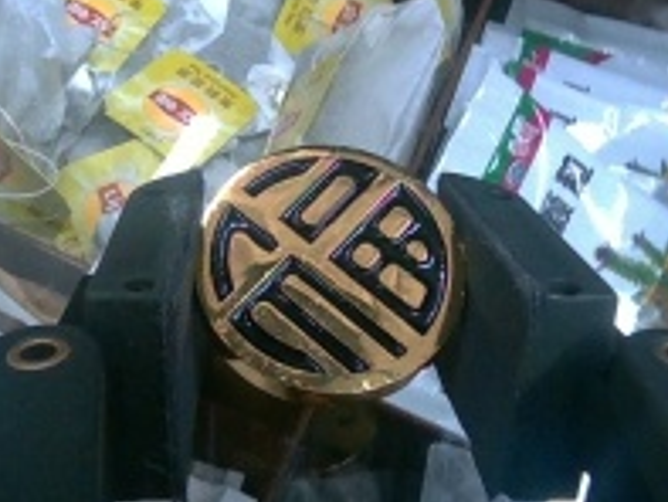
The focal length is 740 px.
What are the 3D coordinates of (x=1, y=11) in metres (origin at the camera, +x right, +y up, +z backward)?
(-0.076, 0.055, -0.158)

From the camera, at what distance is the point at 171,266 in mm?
80

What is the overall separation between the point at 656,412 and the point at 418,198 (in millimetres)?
38

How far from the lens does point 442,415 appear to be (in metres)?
0.130

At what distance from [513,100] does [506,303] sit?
81mm

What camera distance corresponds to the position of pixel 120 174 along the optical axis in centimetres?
15.8

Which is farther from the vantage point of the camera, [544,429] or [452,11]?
[452,11]

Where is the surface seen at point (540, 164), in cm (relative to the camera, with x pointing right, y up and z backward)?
(4.0, 1.7, -14.9)

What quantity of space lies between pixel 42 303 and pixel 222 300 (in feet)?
0.194

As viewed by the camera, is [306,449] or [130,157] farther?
[130,157]

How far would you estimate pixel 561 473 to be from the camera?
0.082 meters

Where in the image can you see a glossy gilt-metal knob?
[323, 273]

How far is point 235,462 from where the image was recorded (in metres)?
0.143

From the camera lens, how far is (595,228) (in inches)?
5.92

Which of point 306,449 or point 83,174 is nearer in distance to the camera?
point 306,449

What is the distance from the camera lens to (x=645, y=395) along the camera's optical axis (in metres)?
0.069

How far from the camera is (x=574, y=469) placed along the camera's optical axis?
3.23 inches

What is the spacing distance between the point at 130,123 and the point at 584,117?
0.342ft
